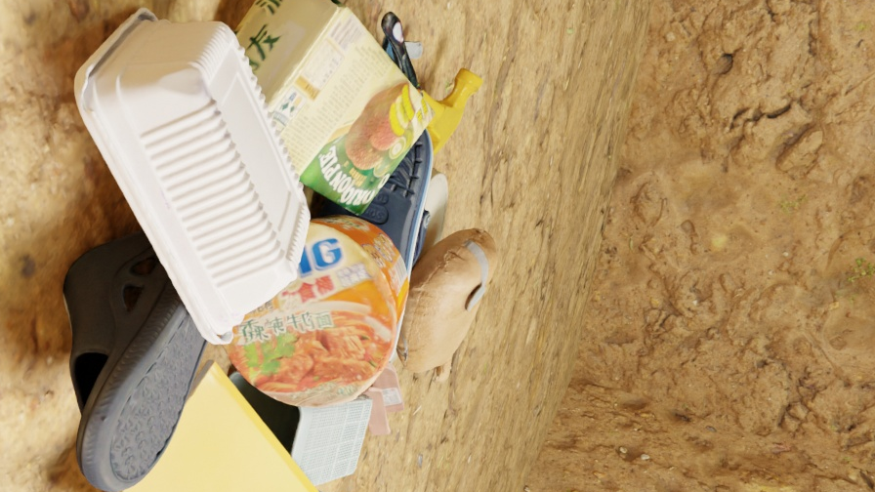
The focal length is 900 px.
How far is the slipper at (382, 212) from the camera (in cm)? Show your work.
Edges: (313, 216), (428, 136)
True size across the view ≈ 13.3 cm
Apparent size = √((428 − 313)² + (216 − 136)²) = 140 px
Distance = focal length × true size ÷ apparent size = 900 × 13.3 ÷ 140 = 85.5 cm
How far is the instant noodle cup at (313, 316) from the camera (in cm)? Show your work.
Edges: (388, 236), (274, 399)
True size across the view ≈ 16.4 cm
Apparent size = √((388 − 274)² + (399 − 236)²) = 199 px
Distance = focal length × true size ÷ apparent size = 900 × 16.4 ÷ 199 = 74.2 cm
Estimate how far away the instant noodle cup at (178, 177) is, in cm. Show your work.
Edges: (126, 19), (277, 294)
True size across the view ≈ 18.0 cm
Apparent size = √((277 − 126)² + (294 − 19)²) = 314 px
Distance = focal length × true size ÷ apparent size = 900 × 18.0 ÷ 314 = 51.6 cm
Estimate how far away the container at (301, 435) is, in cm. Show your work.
Edges: (230, 378), (371, 404)
True size across the view ≈ 12.8 cm
Apparent size = √((371 − 230)² + (404 − 378)²) = 143 px
Distance = focal length × true size ÷ apparent size = 900 × 12.8 ÷ 143 = 80.6 cm
